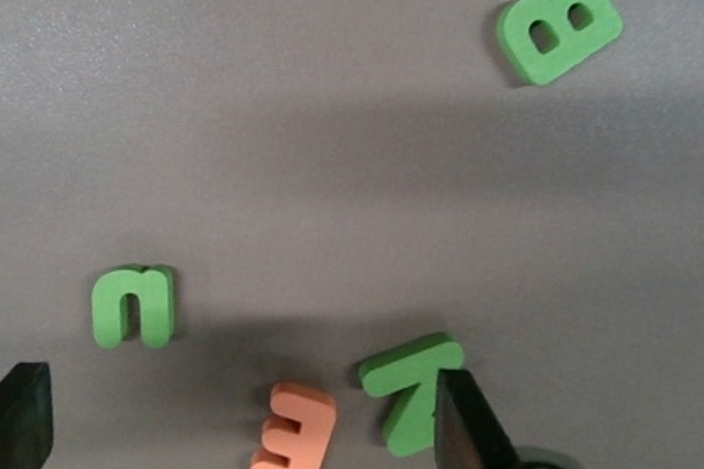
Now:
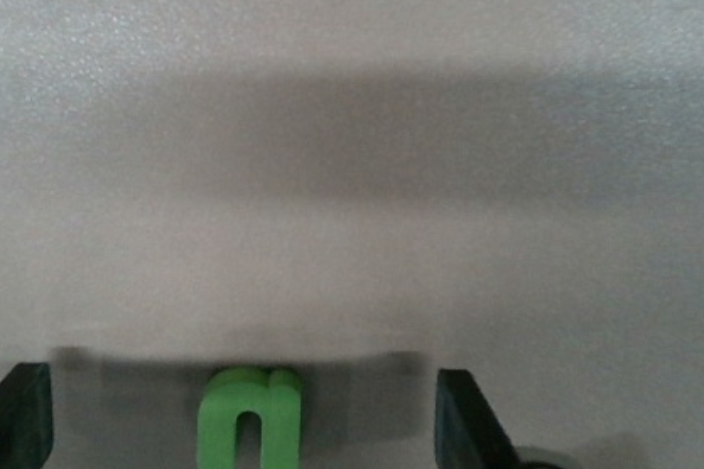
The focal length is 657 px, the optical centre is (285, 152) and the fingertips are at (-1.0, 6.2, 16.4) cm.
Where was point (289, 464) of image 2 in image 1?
[162, 331]
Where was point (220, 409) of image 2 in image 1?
[108, 292]
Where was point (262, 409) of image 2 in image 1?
[138, 288]
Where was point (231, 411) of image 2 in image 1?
[116, 292]
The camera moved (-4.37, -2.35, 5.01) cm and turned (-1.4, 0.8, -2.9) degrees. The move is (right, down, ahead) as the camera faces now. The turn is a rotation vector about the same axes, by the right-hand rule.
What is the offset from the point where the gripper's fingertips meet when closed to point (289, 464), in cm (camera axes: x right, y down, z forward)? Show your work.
In image 1: (162, 331)
Lens distortion: small
Corrected for the turn = (162, 331) rotated by (1.4, -0.8, 2.9) degrees = (145, 308)
Parallax in y = 308 - 464 = -156 px
Pixels from centre = 308 - 152 = 156 px
Depth = (focal length × move down - pixels from centre × move ahead) / parallax = (657 × (-2.35) - 156 × 5.01) / (-156) = (-1543.95 - 781.56) / (-156) = -2325.51 / (-156) = 14.9 cm
Right of the camera = (x - centre x) × depth / focal length = (289 - 285) × 14.9 / 657 = 0.1 cm
Down from the camera = (y - centre y) × depth / focal length = (464 - 152) × 14.9 / 657 = 7.1 cm
Offset = (right, down, depth) - fingertips = (0.1, 7.1, 14.9) - (-1.0, 6.2, 16.4) = (1.1, 0.9, -1.5) cm
Between the fingers? yes
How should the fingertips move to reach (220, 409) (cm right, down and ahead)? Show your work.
In image 1: (108, 292)
Lens distortion: small
Corrected for the turn = (108, 292) rotated by (1.4, -0.8, 2.9) degrees = (93, 266)
Parallax in y = 266 - 409 = -143 px
Pixels from centre = 266 - 152 = 114 px
Depth = (focal length × move down - pixels from centre × move ahead) / parallax = (657 × (-2.35) - 114 × 5.01) / (-143) = (-1543.95 - 571.14) / (-143) = -2115.09 / (-143) = 14.8 cm
Right of the camera = (x - centre x) × depth / focal length = (220 - 285) × 14.8 / 657 = -1.5 cm
Down from the camera = (y - centre y) × depth / focal length = (409 - 152) × 14.8 / 657 = 5.8 cm
Offset = (right, down, depth) - fingertips = (-1.5, 5.8, 14.8) - (-1.0, 6.2, 16.4) = (-0.5, -0.4, -1.6) cm
Between the fingers? yes
